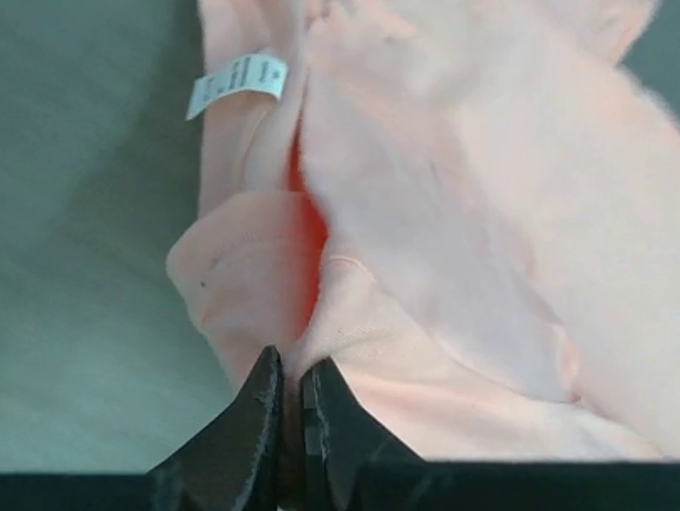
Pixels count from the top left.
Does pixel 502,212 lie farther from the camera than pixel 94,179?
yep
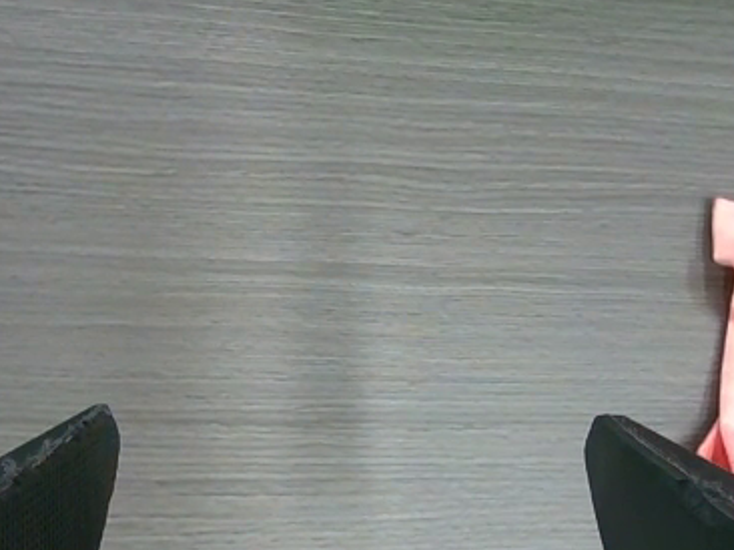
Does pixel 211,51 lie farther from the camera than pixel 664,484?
yep
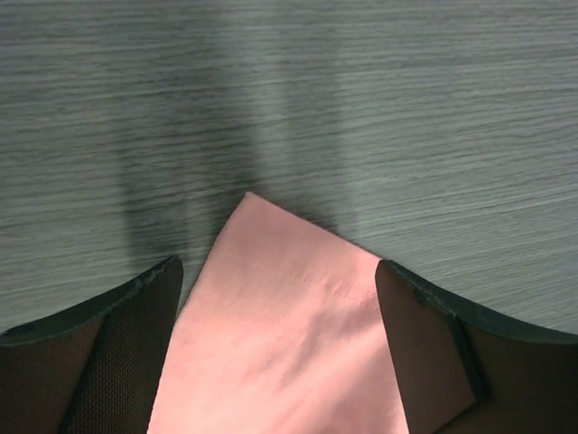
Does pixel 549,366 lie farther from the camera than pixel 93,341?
nope
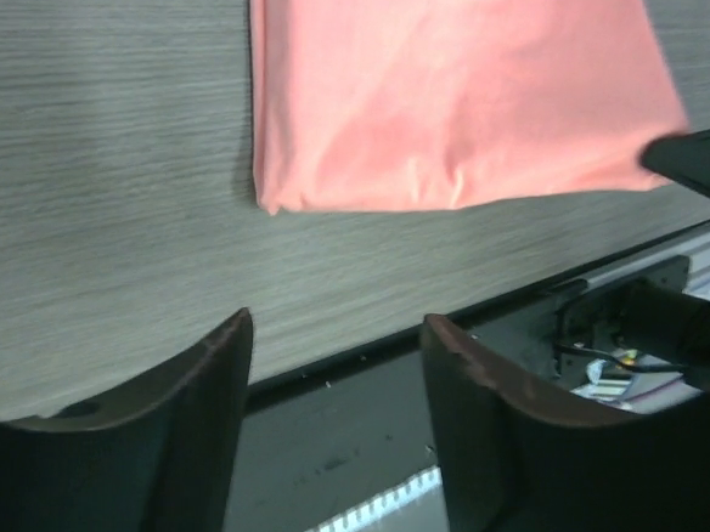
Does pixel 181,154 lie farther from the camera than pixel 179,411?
yep
